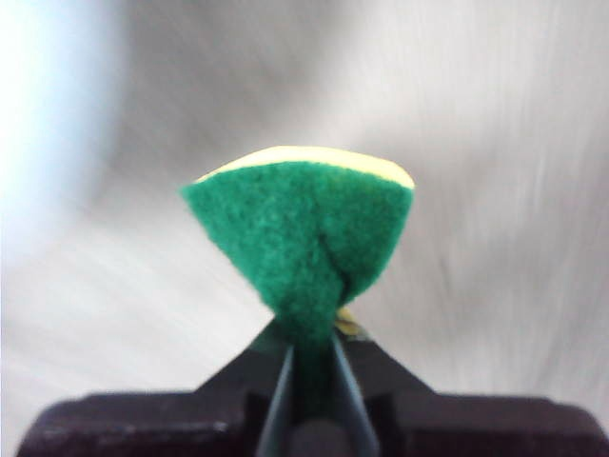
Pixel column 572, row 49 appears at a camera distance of 20 centimeters.
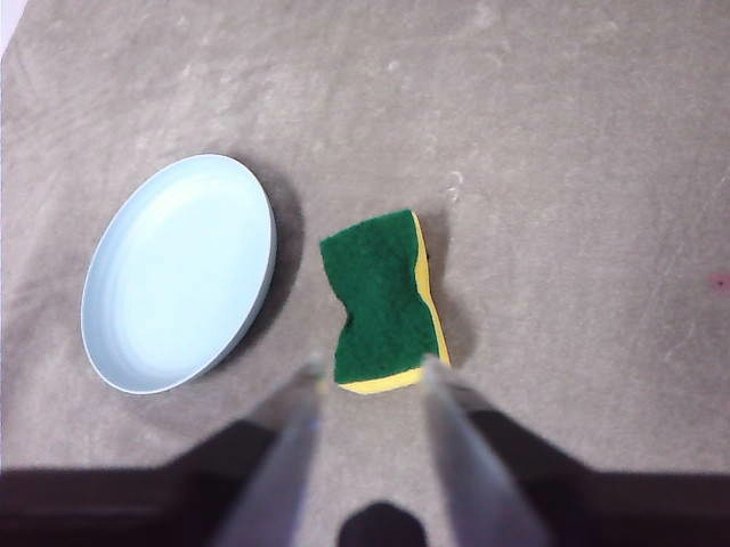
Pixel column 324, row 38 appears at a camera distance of 46 centimeters.
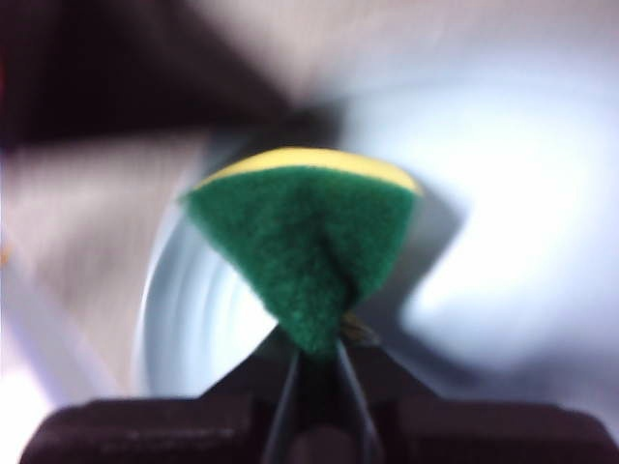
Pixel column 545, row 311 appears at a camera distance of 18 centimeters.
